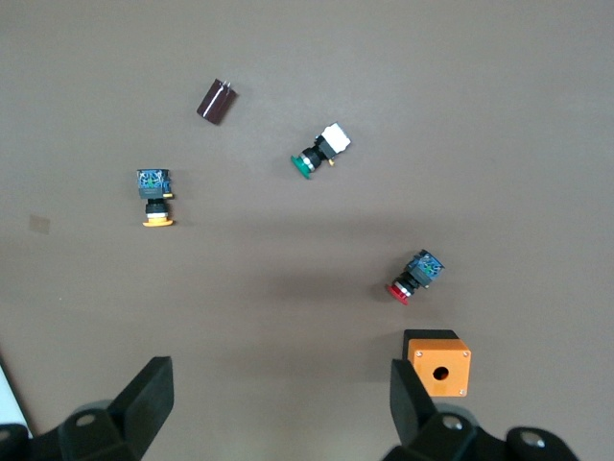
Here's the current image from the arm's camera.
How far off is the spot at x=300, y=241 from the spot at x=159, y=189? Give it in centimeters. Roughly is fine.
21 cm
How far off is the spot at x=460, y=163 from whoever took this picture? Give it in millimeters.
514 mm
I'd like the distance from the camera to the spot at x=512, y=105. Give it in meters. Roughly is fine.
0.50 m
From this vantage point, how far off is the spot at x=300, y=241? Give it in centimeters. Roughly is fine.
54 cm
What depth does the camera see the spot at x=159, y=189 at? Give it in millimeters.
498 mm
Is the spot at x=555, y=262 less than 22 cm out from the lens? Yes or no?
no
